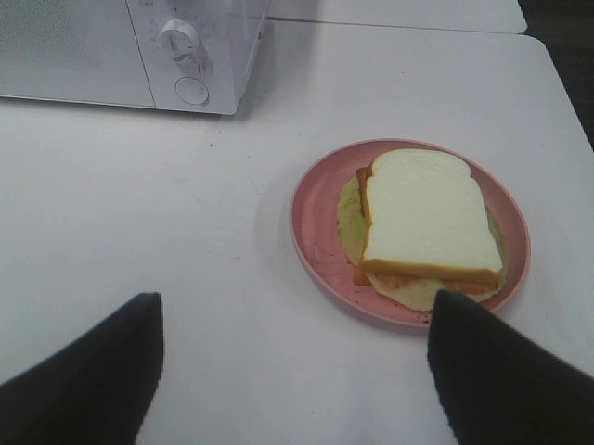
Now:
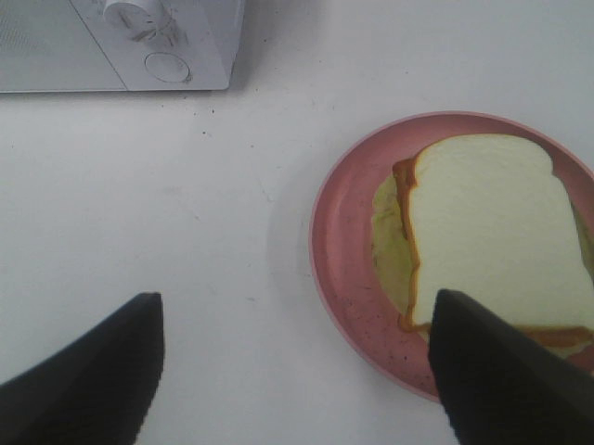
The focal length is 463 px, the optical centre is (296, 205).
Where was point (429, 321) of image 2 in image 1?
[377, 258]
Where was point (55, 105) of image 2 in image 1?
[91, 116]
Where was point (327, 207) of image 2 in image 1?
[304, 195]
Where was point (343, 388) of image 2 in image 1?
[307, 324]
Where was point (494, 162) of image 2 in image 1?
[429, 166]
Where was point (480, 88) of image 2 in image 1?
[424, 135]
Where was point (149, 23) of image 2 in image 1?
[190, 48]
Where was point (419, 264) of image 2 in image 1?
[371, 223]
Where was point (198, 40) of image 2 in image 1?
[220, 70]
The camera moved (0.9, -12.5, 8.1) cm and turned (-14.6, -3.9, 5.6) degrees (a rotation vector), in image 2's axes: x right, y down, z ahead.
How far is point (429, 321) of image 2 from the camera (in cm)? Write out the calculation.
Match in image 1: (377, 258)
Lens distortion: small
Corrected for the turn = (377, 258) rotated by (14.6, 3.9, -5.6) degrees = (410, 129)
Parallax in y = 129 - 321 = -192 px
Pixels from centre = 129 - 205 = -76 px
Depth = (focal length * move down - pixels from centre * move ahead) / parallax = (463 * (-12.5) - (-76) * 8.1) / (-192) = (-5787.5 - (-615.6)) / (-192) = -5171.9 / (-192) = 26.9 cm
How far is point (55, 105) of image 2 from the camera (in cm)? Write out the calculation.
Match in image 1: (91, 116)
Lens distortion: small
Corrected for the turn = (91, 116) rotated by (14.6, 3.9, -5.6) degrees = (99, 10)
Parallax in y = 10 - 105 = -95 px
Pixels from centre = 10 - 205 = -195 px
Depth = (focal length * move down - pixels from centre * move ahead) / parallax = (463 * (-12.5) - (-195) * 8.1) / (-95) = (-5787.5 - (-1579.5)) / (-95) = -4208 / (-95) = 44.3 cm
